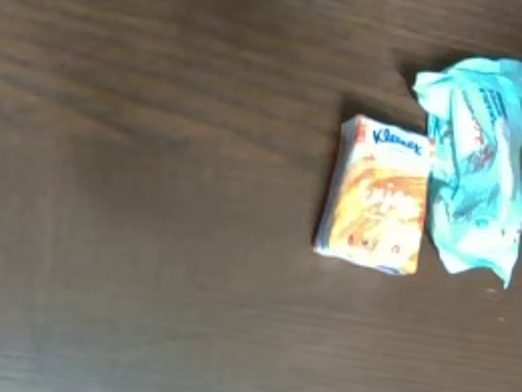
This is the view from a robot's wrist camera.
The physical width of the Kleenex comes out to 2.0 in.
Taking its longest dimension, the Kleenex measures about 2.9 in.
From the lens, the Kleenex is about 13.1 in away.
